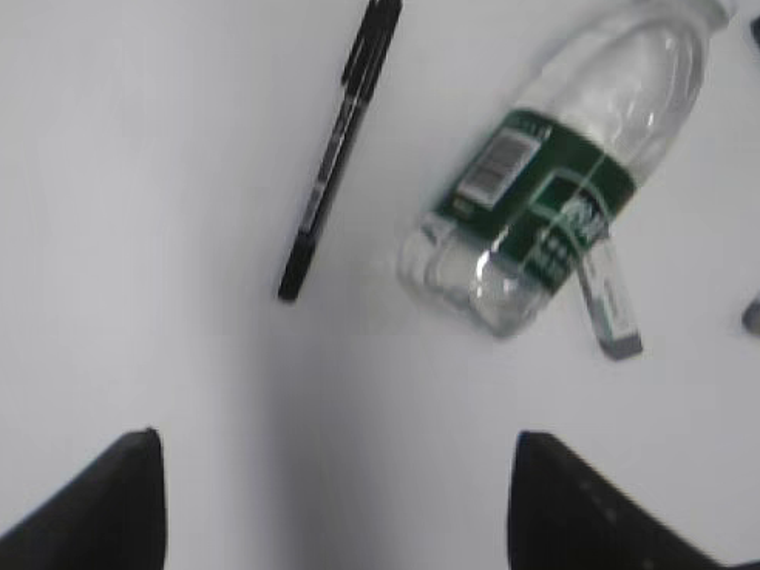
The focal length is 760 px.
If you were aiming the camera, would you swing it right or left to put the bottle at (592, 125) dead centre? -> right
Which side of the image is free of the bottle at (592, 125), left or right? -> left
